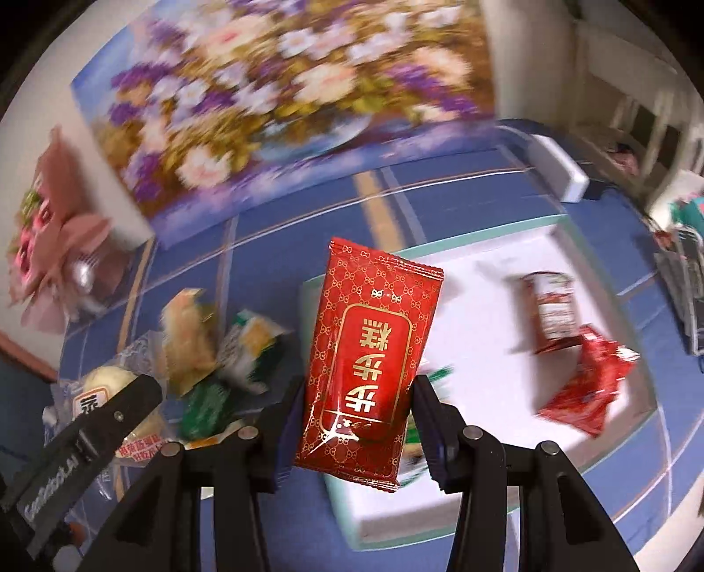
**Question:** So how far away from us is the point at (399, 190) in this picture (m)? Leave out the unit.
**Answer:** 0.319

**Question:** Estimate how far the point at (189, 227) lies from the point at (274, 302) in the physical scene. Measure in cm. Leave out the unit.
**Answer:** 24.4

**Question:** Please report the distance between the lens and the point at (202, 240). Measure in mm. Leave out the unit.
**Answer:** 369

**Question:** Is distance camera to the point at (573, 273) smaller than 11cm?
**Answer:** no

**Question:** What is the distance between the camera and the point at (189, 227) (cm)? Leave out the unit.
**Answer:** 36.9

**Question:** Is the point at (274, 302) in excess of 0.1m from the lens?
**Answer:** yes

